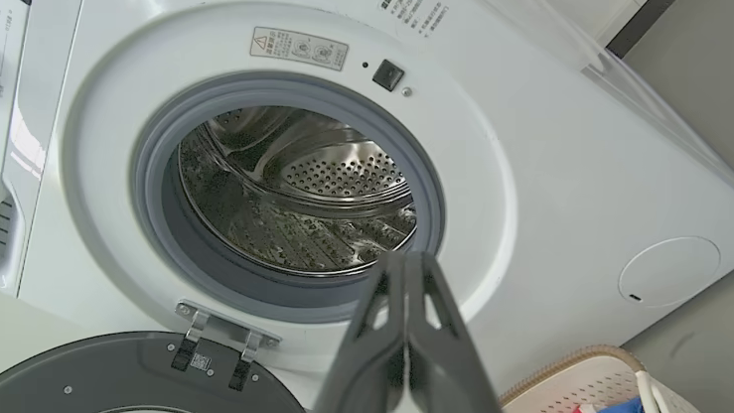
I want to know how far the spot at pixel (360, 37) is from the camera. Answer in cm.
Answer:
42.7 cm
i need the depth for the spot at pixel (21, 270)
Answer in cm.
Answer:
61.5 cm
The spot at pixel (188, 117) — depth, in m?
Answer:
0.480 m
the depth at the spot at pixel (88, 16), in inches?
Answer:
16.8 in
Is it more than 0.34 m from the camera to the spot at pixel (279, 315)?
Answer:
yes
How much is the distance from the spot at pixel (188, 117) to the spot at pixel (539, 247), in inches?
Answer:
15.0 in
